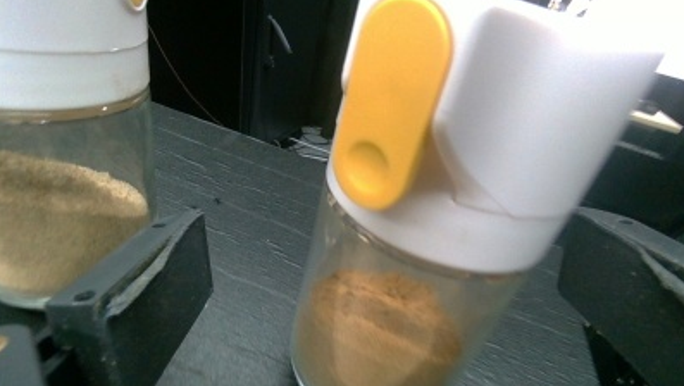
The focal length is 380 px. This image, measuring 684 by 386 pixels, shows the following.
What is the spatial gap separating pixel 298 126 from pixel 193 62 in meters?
0.941

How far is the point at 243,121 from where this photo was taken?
192.7 centimetres

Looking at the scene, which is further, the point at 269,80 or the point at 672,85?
the point at 269,80

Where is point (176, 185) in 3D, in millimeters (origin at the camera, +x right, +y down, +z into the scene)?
(-99, -5, 226)

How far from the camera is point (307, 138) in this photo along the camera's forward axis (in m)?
2.425

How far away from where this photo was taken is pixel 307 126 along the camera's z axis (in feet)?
8.165

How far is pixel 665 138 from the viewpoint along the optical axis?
1.368 meters

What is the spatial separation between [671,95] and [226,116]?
1927 millimetres

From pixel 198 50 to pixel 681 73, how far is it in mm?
1956

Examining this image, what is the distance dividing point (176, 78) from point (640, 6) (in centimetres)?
183.6

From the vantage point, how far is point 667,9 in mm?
1397

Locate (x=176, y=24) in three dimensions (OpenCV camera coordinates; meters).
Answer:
(-0.622, -0.633, 1.416)

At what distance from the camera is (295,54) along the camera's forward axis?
204.3 cm

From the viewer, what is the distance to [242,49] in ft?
5.569

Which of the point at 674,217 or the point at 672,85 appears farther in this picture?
the point at 672,85

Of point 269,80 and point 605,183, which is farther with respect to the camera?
point 269,80

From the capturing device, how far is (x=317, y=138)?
243.9 centimetres
